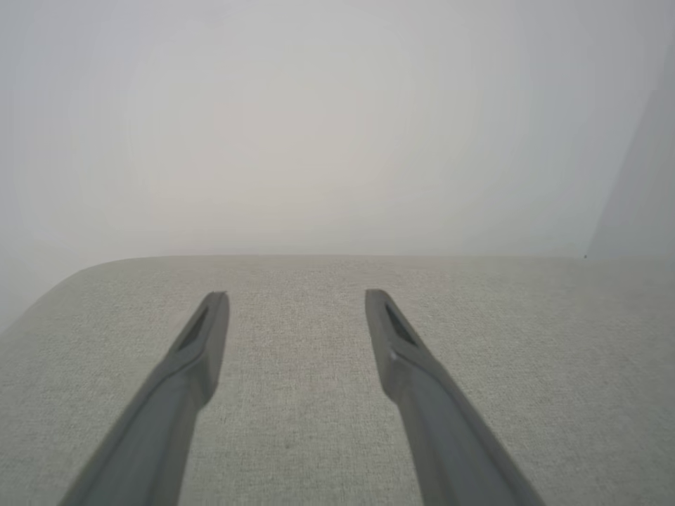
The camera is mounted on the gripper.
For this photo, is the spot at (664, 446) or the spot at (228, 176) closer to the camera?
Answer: the spot at (664, 446)
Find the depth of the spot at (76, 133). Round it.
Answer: approx. 55 cm
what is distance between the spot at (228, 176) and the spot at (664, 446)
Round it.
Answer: approx. 64 cm
